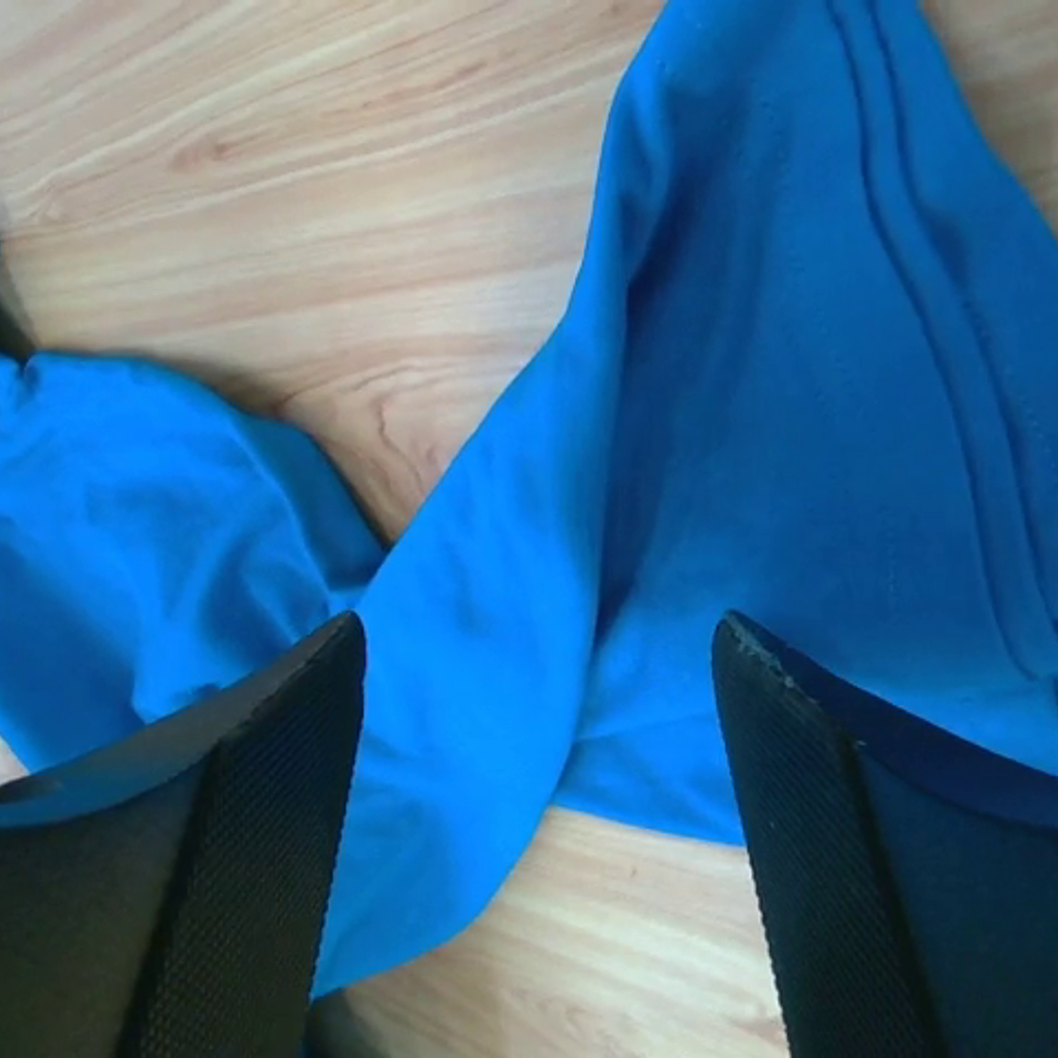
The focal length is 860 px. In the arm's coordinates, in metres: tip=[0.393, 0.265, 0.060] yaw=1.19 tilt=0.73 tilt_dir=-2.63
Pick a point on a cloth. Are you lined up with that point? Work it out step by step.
Cloth: at (829, 402)
Where the gripper would land, going straight down: (630, 574)
Gap right in the image: about 0.033 m
Gap up in the image: about 0.039 m
Image right, in the arm's axes = (cos(yaw), sin(yaw)) = (cos(1.19), sin(1.19)) = (0.372, 0.928)
Image up, in the arm's axes = (-sin(yaw), cos(yaw)) = (-0.928, 0.372)
Move = gap right * image right + gap up * image up = 0.033 * (0.372, 0.928) + 0.039 * (-0.928, 0.372) = (-0.024, 0.045) m
Goal = tip + move = (0.393, 0.265) + (-0.024, 0.045) = (0.369, 0.310) m
Distance to move = sqrt((-0.024)^2 + 0.045^2) = 0.051 m
Lined up (within 0.02 m)? 0.051 >= 0.02, so no
